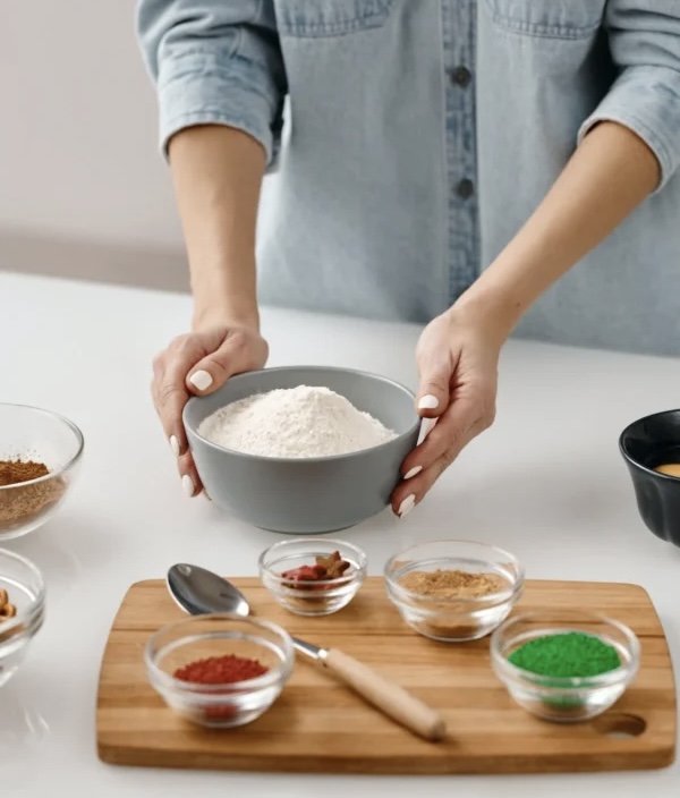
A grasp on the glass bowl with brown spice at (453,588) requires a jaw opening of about 0.3 feet.
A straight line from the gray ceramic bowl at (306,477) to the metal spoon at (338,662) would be 0.6 feet long.
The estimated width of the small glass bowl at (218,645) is 0.3 feet.
